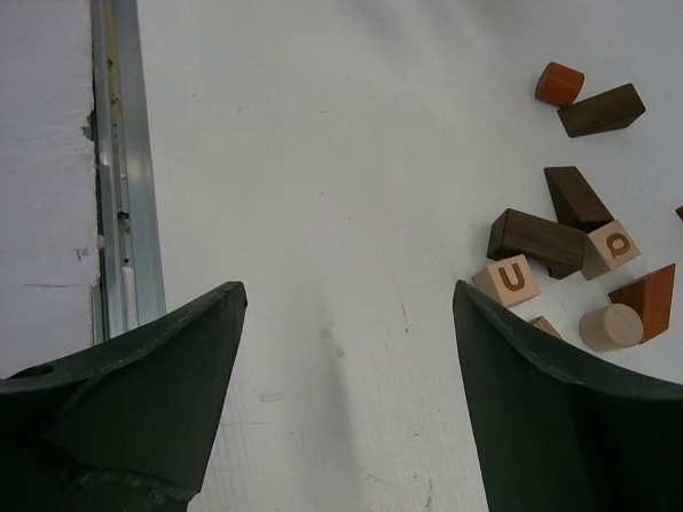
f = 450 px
To keep away from the dark brown block seen at column 610, row 111, should the gripper head left or head right? Answer in JSON.
=> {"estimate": "left"}
is the robot's gripper to the right of the tan block seen at column 508, row 281? Answer in JSON.
=> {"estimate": false}
Relative to the tan block seen at column 508, row 281, is the dark brown block seen at column 610, row 111 up or down in the image? Answer in JSON.
=> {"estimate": "up"}
As seen in the frame, on which horizontal side of the tan cylinder are the fingertips? Answer in JSON.
=> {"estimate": "left"}
Relative to where the tan cylinder is in the frame, is the dark brown block seen at column 610, row 111 up or down? Answer in JSON.
=> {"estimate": "up"}
